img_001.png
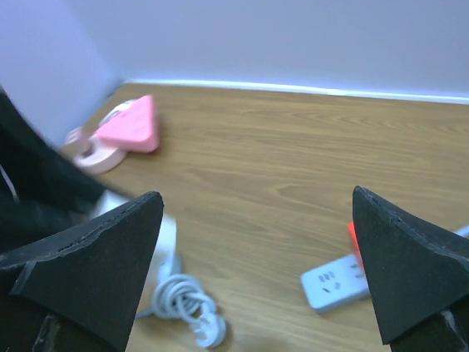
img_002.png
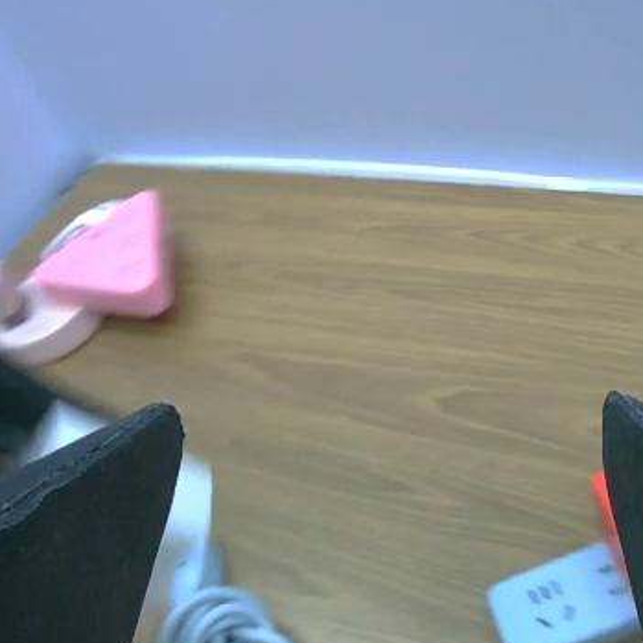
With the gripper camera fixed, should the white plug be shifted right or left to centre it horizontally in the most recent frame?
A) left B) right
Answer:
A
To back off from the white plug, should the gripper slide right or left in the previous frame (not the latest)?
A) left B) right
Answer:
A
